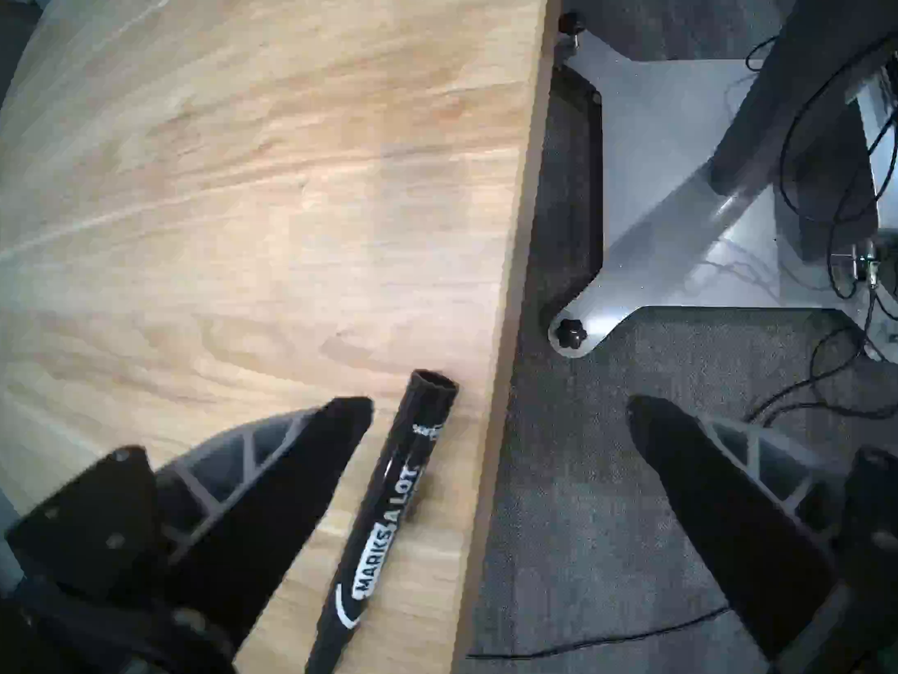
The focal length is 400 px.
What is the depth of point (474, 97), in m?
0.174
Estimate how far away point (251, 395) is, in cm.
18.5
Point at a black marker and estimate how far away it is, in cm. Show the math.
Pixel: (386, 522)
Edges: (355, 519), (395, 536)
Apparent size = √((395 − 355)² + (536 − 519)²) = 43 px
Real size ≈ 1.7 cm
Distance from the camera = focal length × real size ÷ apparent size = 400 × 1.7 ÷ 43 = 15.8 cm
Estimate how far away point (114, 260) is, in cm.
22.5
